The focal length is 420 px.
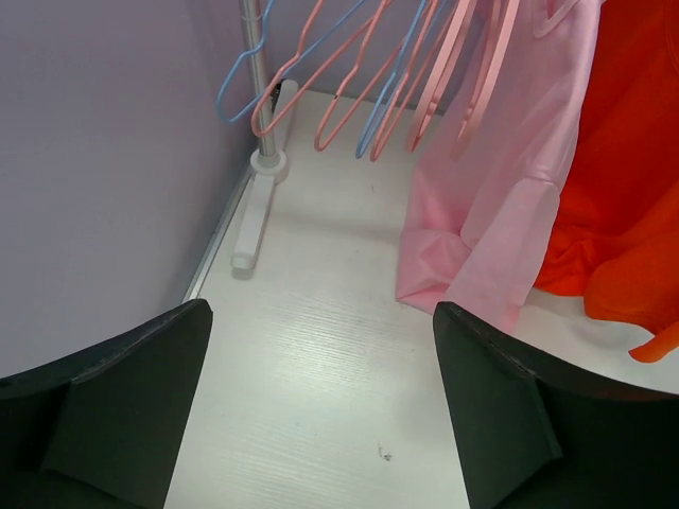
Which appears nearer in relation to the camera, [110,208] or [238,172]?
[110,208]

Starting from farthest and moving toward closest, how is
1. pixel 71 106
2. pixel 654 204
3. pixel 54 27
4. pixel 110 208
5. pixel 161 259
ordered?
pixel 161 259, pixel 654 204, pixel 110 208, pixel 71 106, pixel 54 27

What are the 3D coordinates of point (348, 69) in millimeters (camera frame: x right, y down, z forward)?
(23, -338, 729)

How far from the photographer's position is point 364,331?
0.539 meters

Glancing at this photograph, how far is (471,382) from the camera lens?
0.107 meters

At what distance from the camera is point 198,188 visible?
1.878ft

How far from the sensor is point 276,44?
722 mm

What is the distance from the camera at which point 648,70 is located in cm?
43.0

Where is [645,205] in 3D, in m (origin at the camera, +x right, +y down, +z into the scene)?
(0.345, -0.062, 0.456)

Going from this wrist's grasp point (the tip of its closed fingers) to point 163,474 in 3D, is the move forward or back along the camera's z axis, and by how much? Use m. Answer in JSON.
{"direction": "back", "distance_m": 0.038}

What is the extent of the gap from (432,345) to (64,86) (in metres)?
0.465

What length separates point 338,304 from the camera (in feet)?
1.826

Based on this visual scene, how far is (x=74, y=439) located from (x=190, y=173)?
1.668 ft

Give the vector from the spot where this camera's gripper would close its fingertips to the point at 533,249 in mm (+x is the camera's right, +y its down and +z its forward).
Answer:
(159, -26, 171)

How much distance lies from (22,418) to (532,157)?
0.285 meters

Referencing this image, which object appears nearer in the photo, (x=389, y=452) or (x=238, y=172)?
(x=389, y=452)

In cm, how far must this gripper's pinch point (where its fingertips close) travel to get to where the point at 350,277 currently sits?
42.7

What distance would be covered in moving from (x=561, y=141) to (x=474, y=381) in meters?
0.207

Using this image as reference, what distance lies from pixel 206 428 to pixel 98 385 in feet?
1.478

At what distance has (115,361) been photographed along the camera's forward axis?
0.293ft

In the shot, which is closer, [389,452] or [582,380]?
[582,380]

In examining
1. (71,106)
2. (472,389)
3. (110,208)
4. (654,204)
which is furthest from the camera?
(654,204)

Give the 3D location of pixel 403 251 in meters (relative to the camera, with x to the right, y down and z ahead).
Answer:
(0.095, -0.013, 0.577)

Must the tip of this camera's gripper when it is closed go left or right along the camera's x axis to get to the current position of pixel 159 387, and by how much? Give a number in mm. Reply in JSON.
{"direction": "left", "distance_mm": 41}

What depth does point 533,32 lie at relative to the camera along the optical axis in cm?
31.1

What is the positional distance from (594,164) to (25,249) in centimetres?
61.3

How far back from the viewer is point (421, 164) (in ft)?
2.066
